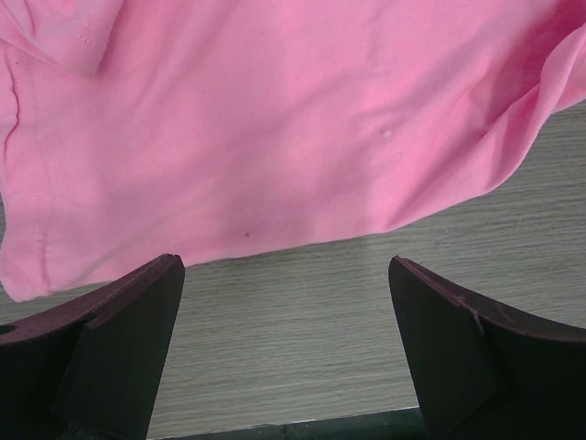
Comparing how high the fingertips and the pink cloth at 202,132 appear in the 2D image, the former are lower.
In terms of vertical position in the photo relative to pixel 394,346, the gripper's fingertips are further up.
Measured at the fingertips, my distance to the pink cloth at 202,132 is 9.9 cm.
